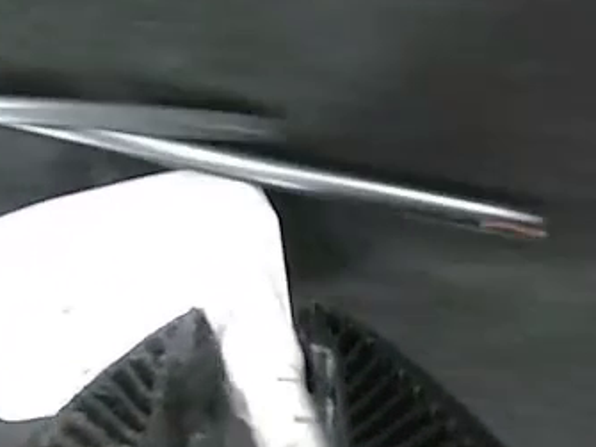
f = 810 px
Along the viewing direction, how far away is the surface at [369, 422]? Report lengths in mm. around 105 millimetres
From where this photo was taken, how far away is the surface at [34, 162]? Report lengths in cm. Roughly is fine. around 13 centimetres
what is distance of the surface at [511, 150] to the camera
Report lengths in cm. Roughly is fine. around 12 centimetres
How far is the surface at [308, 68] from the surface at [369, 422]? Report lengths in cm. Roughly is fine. around 5 centimetres
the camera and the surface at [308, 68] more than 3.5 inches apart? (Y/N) Y
